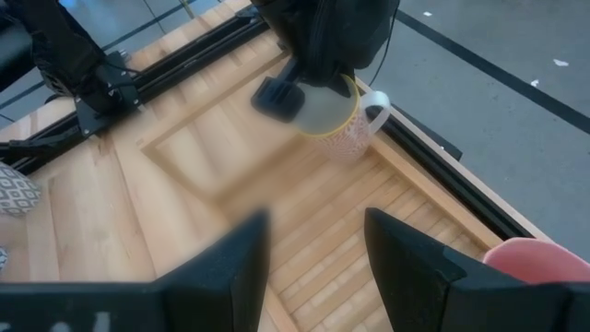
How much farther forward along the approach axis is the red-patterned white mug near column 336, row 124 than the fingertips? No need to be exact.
9 inches.
